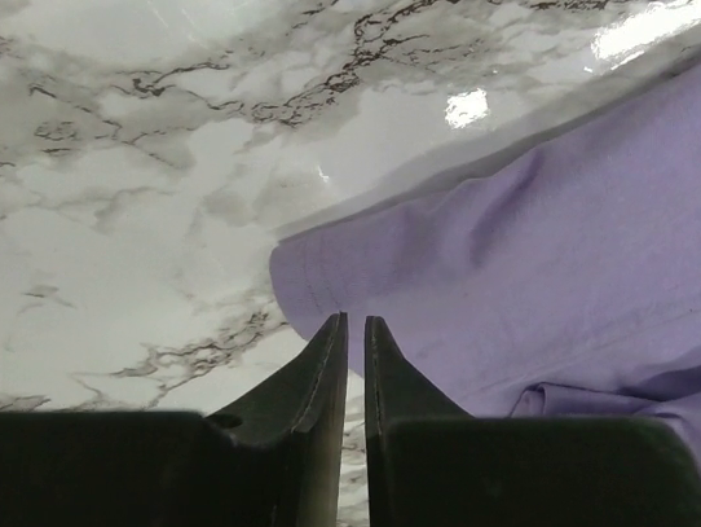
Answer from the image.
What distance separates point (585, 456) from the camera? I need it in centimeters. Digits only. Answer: 3.1
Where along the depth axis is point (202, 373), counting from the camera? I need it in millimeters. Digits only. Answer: 231
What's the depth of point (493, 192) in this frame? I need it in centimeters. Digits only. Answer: 16.4
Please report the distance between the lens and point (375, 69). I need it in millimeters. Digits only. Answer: 151
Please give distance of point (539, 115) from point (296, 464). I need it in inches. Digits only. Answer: 5.2
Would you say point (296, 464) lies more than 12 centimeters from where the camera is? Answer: no
